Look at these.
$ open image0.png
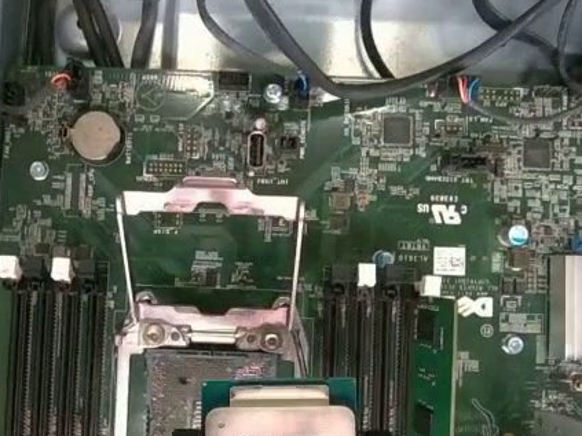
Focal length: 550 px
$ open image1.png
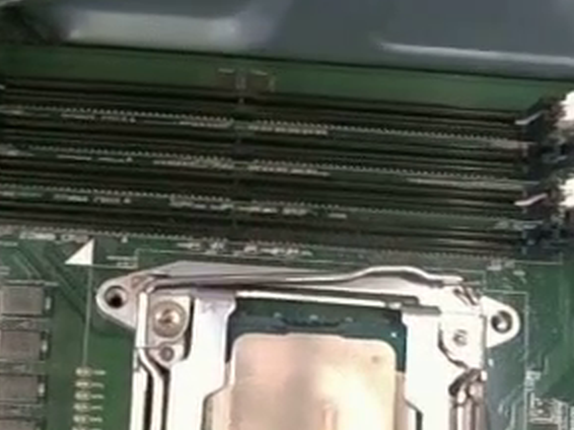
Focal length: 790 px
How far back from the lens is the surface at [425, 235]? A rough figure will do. Approx. 0.20 meters
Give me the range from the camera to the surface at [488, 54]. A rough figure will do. Approx. 0.21 meters
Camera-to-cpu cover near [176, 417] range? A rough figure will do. Approx. 0.17 meters
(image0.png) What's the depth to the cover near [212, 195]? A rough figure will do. Approx. 0.22 meters
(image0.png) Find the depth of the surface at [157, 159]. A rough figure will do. Approx. 0.22 meters
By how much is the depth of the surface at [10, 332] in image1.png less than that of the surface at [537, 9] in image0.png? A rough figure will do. 0.05 meters
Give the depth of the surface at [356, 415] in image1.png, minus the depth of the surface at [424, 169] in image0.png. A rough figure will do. -0.05 meters
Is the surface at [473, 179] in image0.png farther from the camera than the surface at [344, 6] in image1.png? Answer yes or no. Yes
